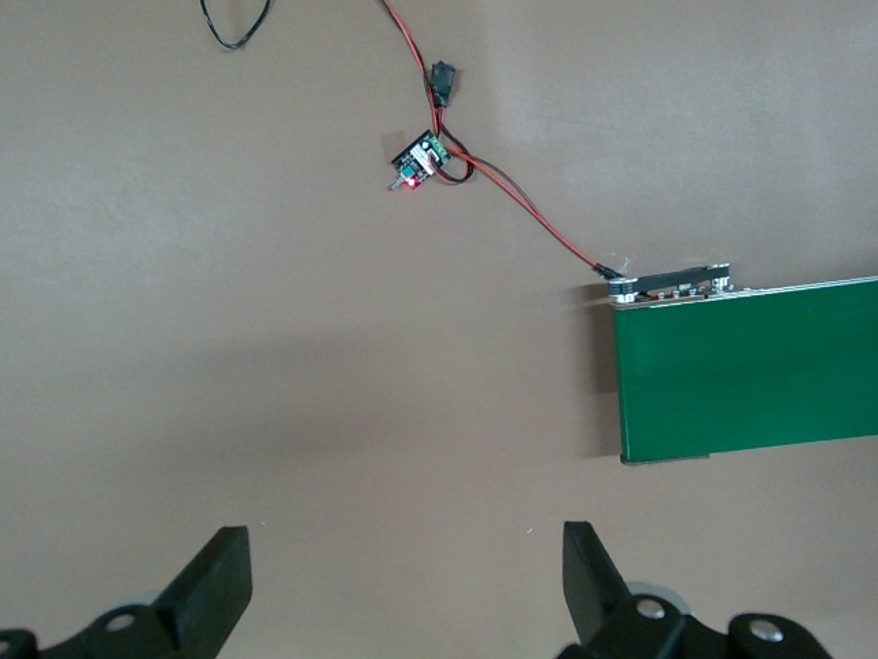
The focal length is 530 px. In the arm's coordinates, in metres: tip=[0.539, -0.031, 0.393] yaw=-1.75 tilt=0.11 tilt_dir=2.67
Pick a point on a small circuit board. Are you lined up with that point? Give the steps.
Small circuit board: pixel (425, 154)
Spot straight below the gripper: (445, 319)
Gap right in the image ≈ -0.015 m
Gap up in the image ≈ 0.164 m
Image right, in the arm's axes = (cos(yaw), sin(yaw)) = (cos(-1.75), sin(-1.75)) = (-0.178, -0.984)
Image up, in the arm's axes = (-sin(yaw), cos(yaw)) = (0.984, -0.178)
Move = gap right * image right + gap up * image up = -0.015 * (-0.178, -0.984) + 0.164 * (0.984, -0.178) = (0.164, -0.014) m
New position = tip + move = (0.539, -0.031) + (0.164, -0.014) = (0.703, -0.045) m
Distance to move = sqrt(0.164^2 + (-0.014)^2) = 0.165 m
Lined up (within 0.02 m)? 0.165 >= 0.02, so no
